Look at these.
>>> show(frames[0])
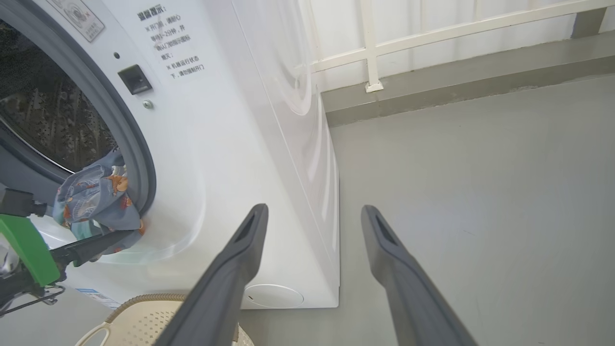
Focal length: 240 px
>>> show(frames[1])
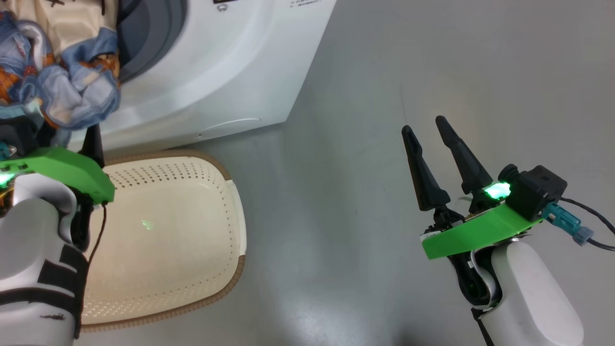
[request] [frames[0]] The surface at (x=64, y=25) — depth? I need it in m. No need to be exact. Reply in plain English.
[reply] 0.16 meters.
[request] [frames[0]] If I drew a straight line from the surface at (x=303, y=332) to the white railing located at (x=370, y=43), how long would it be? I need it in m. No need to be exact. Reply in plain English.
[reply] My estimate is 0.75 meters.
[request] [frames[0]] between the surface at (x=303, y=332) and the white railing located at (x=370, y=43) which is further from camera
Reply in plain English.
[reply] The more distant is the white railing located at (x=370, y=43).
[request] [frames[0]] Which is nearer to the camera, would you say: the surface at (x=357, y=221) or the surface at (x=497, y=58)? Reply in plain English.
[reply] That's the surface at (x=357, y=221).
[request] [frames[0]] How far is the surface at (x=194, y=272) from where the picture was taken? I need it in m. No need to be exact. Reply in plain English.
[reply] About 0.34 meters from the camera.
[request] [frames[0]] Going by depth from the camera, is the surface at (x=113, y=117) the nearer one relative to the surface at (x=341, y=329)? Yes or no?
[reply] Yes.
